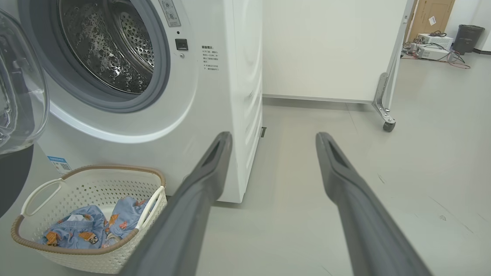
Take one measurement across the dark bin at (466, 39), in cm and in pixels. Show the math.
Physical span ≈ 22.8 cm
Opposite edges: (456, 36), (476, 42)
Span in the image = √((476 - 456)² + (42 - 36)²) = 21 px
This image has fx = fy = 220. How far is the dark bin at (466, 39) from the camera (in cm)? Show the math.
Distance = focal length · physical span / span in the image = 220 · 22.8 / 21 = 238.9 cm
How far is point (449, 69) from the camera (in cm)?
182.7
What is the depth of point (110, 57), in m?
0.640
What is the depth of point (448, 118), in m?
1.087
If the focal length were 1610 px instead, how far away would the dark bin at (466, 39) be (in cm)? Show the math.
Distance = focal length · physical span / span in the image = 1610 · 22.8 / 21 = 1748.0 cm
